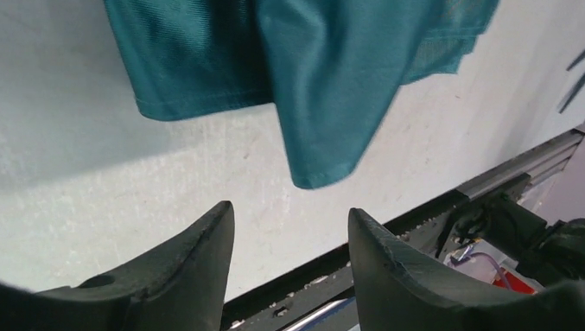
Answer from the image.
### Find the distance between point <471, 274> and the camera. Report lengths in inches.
23.4 in

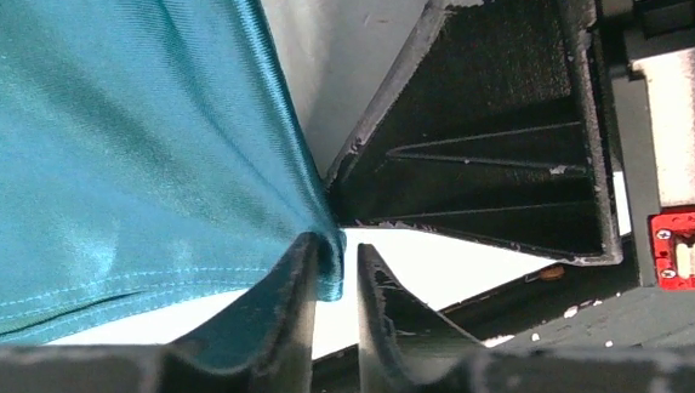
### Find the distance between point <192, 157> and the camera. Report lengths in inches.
5.7 in

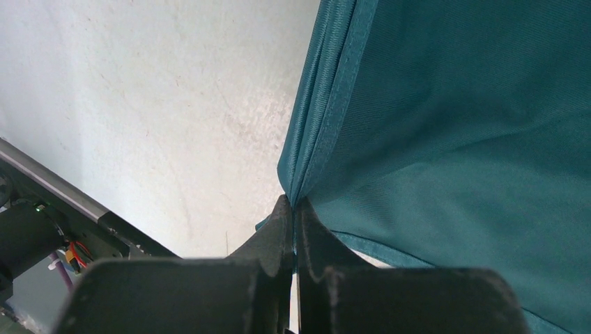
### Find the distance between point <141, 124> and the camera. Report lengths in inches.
8.7 in

